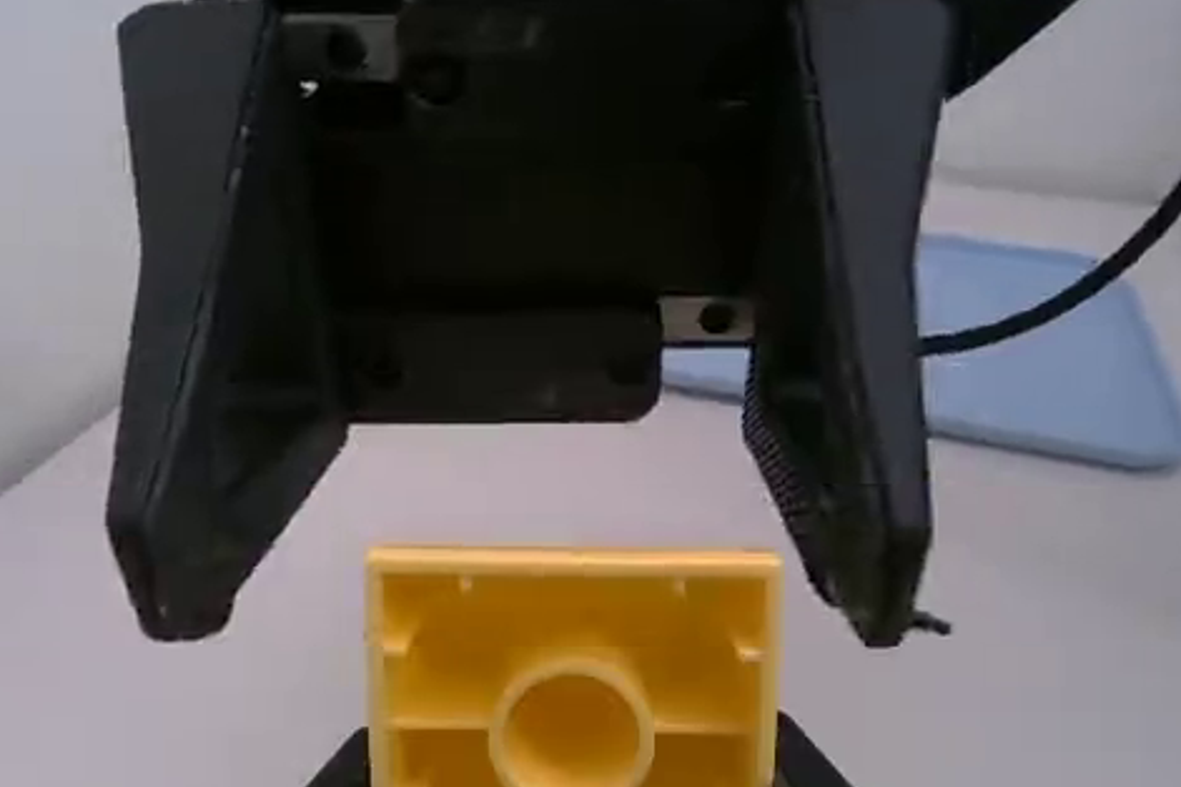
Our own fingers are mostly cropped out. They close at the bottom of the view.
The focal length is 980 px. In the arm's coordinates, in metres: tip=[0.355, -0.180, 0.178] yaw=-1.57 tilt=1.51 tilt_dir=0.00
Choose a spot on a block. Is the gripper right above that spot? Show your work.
Block: at (575, 770)
Spot straight below the gripper: (570, 770)
Offset right in the image ≈ 0.001 m
Offset up in the image ≈ -0.010 m
Image right, in the arm's axes = (cos(yaw), sin(yaw)) = (cos(-1.57), sin(-1.57)) = (0.001, -1.000)
Image up, in the arm's axes = (-sin(yaw), cos(yaw)) = (1.000, 0.001)
Move = offset right * image right + offset up * image up = 0.001 * (0.001, -1.000) + (-0.010) * (1.000, 0.001) = (-0.010, -0.001) m
New position = tip + move = (0.355, -0.180) + (-0.010, -0.001) = (0.345, -0.181) m
Length of the move = sqrt((-0.010)^2 + (-0.001)^2) = 0.010 m
Lined up (within 0.02 m)? 0.010 < 0.02, so yes
